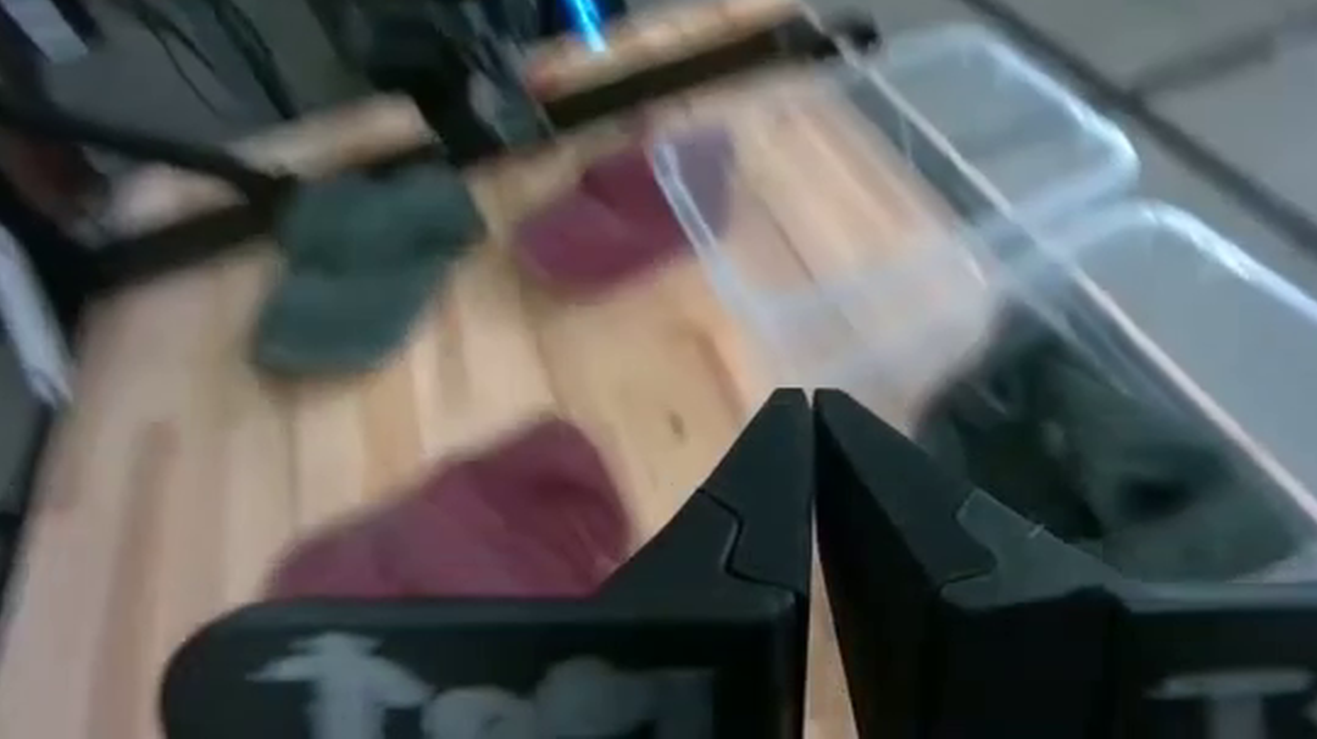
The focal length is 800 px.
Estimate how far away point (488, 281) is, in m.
0.670
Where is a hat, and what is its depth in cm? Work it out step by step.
Pixel: (374, 235)
Endpoints: (270, 372), (427, 166)
Apparent span = sqrt((427 - 270)^2 + (372 - 166)^2) = 259 px
Real span: about 20.5 cm
Distance from the camera = focal length * real span / apparent span = 800 * 20.5 / 259 = 63.3 cm
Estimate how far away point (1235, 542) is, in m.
0.283
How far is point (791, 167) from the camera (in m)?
0.719
